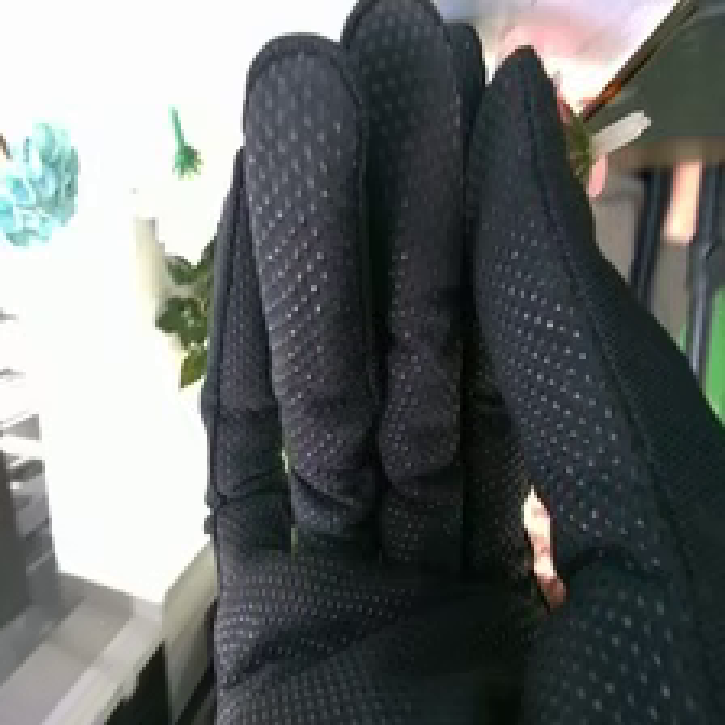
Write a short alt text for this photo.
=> A gloved hand with its fingers held up in front of a bright background with artificial-looking flowers.
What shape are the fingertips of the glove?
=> The fingertips of the glove are rounded.
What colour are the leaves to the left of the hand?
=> Dark green
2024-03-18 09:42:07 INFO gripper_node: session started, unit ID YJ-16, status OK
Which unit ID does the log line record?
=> The log line records the unit ID YJ-16.
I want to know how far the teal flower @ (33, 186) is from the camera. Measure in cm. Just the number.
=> 16.1
